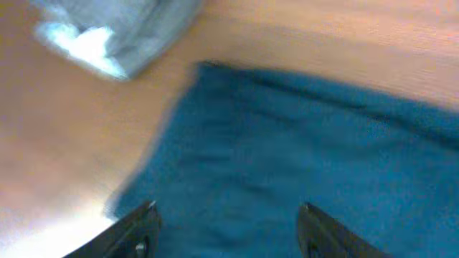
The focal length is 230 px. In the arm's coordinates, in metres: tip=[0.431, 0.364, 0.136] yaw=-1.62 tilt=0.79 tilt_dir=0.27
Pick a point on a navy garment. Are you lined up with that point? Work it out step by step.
Navy garment: at (281, 139)
Where the gripper would land, going straight down: (272, 208)
Offset right in the picture ≈ 0.013 m
Offset up in the picture ≈ 0.066 m
Picture right, in the arm's axes = (cos(yaw), sin(yaw)) = (cos(-1.62), sin(-1.62)) = (-0.049, -0.999)
Picture up, in the arm's axes = (-sin(yaw), cos(yaw)) = (0.999, -0.049)
Move = offset right * picture right + offset up * picture up = 0.013 * (-0.049, -0.999) + 0.066 * (0.999, -0.049) = (0.065, -0.016) m
Goal = tip + move = (0.431, 0.364) + (0.065, -0.016) = (0.496, 0.348) m
Length of the move = sqrt(0.065^2 + (-0.016)^2) = 0.067 m
Lined up (within 0.02 m)? 0.067 >= 0.02, so no
